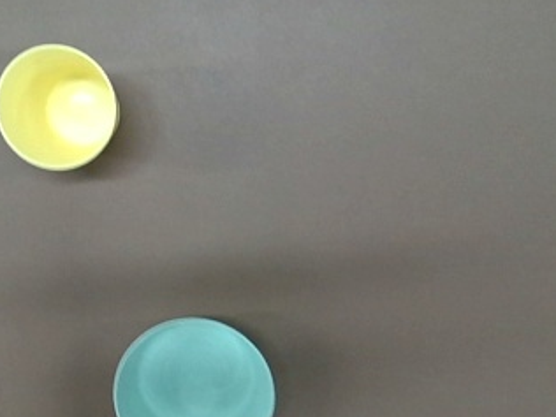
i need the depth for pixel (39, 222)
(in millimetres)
The depth is 523 millimetres.
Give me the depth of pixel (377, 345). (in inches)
Pixel (377, 345) sits about 21.9 inches away.
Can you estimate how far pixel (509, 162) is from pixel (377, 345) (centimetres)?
It comes to 17.6 centimetres.
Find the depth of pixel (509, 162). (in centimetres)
Depth: 54.6 centimetres.
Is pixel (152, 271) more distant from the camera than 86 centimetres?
no
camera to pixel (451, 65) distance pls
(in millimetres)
Its depth is about 534 millimetres.
